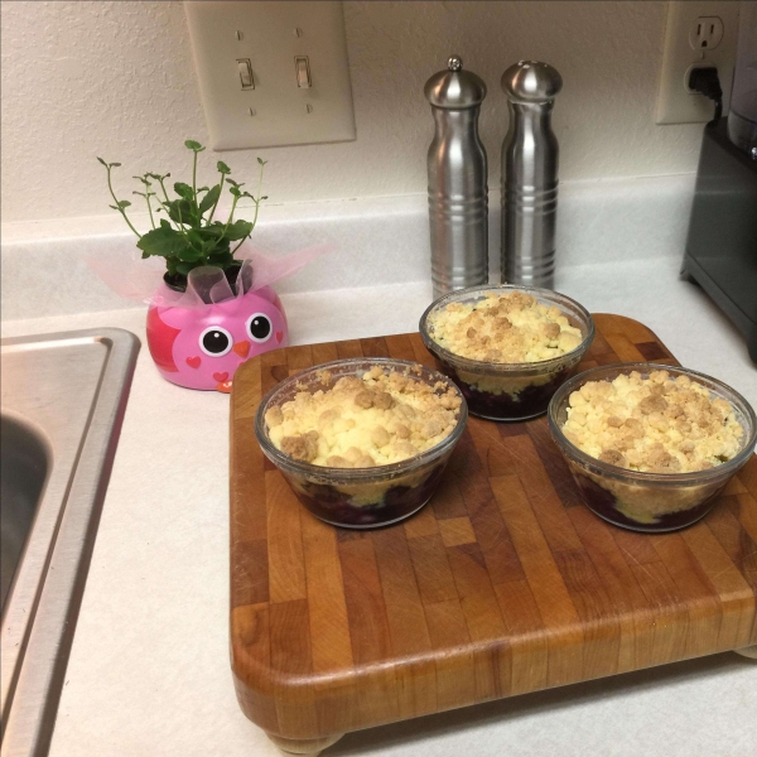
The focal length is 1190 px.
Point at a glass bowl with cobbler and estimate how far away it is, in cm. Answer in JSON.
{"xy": [361, 438], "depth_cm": 62.0}
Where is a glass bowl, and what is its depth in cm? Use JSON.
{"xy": [361, 483], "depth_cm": 59.8}
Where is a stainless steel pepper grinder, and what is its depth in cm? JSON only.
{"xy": [457, 179], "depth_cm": 77.8}
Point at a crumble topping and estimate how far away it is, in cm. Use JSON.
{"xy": [363, 419], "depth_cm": 63.2}
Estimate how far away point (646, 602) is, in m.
0.573
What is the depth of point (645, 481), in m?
0.585
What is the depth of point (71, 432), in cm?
76.6
